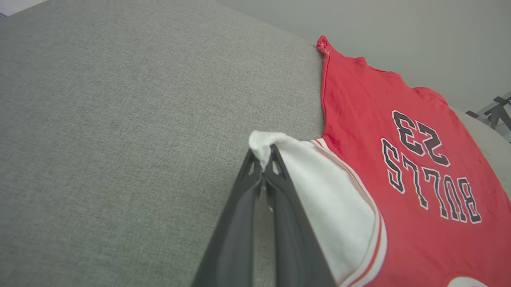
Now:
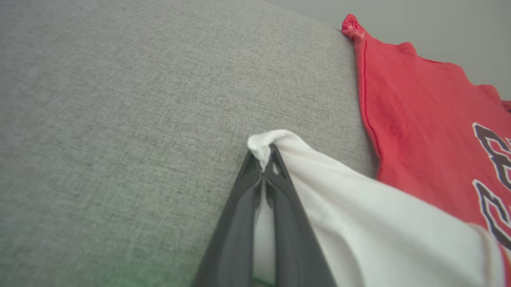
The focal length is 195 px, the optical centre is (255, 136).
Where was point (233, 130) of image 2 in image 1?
[254, 105]
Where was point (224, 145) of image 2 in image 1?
[250, 111]
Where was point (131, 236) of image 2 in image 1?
[216, 144]
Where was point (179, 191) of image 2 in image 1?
[233, 129]
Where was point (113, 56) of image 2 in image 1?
[183, 61]
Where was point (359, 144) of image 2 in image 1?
[319, 116]
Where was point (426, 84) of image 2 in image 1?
[368, 86]
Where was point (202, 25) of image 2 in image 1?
[227, 43]
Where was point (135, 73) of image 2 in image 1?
[198, 73]
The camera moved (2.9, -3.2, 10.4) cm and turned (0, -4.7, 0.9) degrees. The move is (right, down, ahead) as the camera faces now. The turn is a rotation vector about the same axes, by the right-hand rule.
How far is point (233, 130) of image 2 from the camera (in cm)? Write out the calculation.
Same point in image 1: (254, 105)
Lens distortion: small
Corrected for the turn = (254, 105) rotated by (0, 4.7, -0.9) degrees = (270, 105)
Parallax in x = 270 - 233 = 37 px
Pixels from centre = 270 - 255 = 15 px
Depth = (focal length * move right - pixels from centre * move ahead) / parallax = (195 * 2.9 - 15 * 10.4) / 37 = (565.5 - 156) / 37 = 409.5 / 37 = 11.1 cm
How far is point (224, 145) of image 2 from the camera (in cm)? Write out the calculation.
Same point in image 1: (250, 111)
Lens distortion: small
Corrected for the turn = (250, 111) rotated by (0, 4.7, -0.9) degrees = (266, 111)
Parallax in x = 266 - 224 = 42 px
Pixels from centre = 266 - 255 = 11 px
Depth = (focal length * move right - pixels from centre * move ahead) / parallax = (195 * 2.9 - 11 * 10.4) / 42 = (565.5 - 114.4) / 42 = 451.1 / 42 = 10.7 cm
